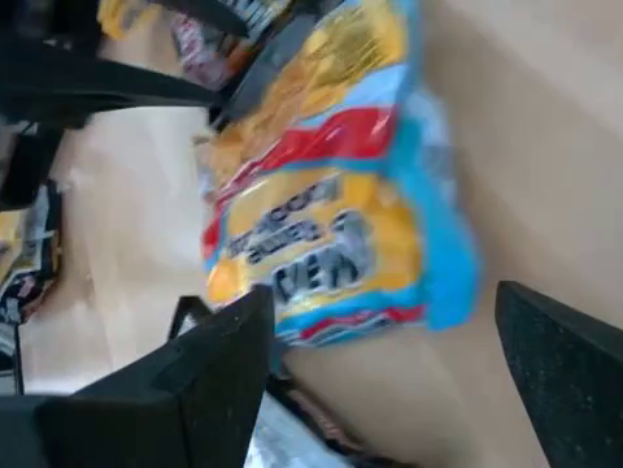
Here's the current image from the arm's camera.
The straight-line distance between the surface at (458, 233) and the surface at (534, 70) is 5 cm.
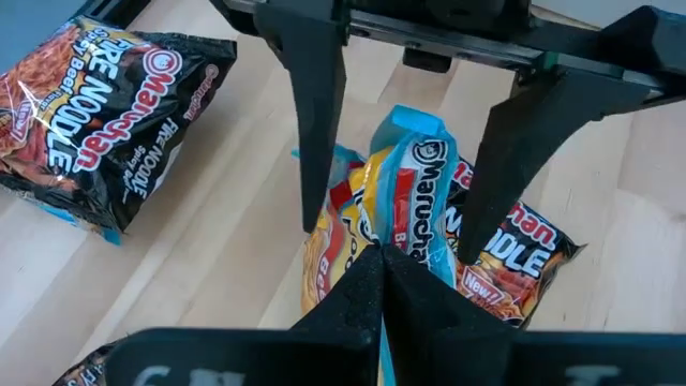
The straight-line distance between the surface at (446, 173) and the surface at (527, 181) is 4 cm.
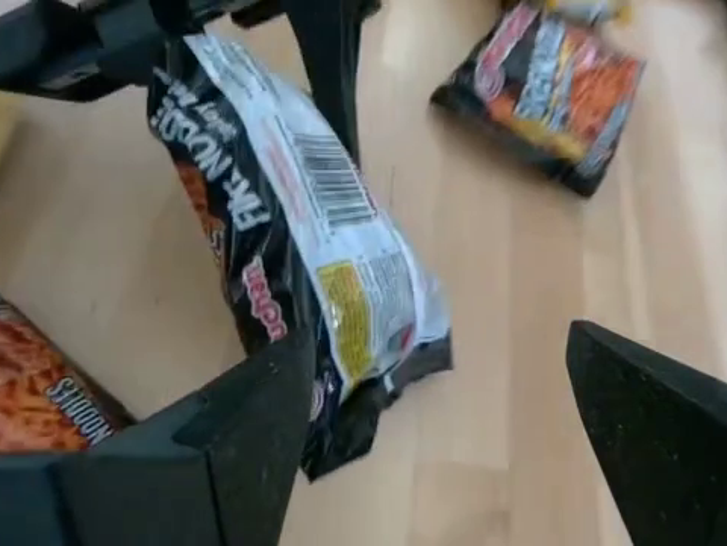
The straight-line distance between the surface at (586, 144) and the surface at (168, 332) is 25 cm.
